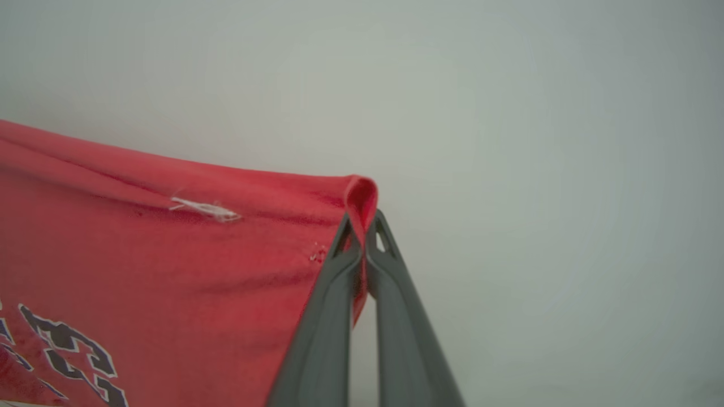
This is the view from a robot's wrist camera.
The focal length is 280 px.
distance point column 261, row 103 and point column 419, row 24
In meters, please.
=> Estimated: 0.166 metres.
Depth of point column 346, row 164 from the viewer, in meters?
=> Looks like 0.267 metres.
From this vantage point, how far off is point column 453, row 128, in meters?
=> The camera is 0.254 metres from point column 453, row 128.
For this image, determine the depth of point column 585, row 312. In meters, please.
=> It's 0.283 metres away.
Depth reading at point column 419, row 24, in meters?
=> Estimated at 0.251 metres.
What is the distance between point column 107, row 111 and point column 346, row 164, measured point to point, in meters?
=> They're about 0.262 metres apart.
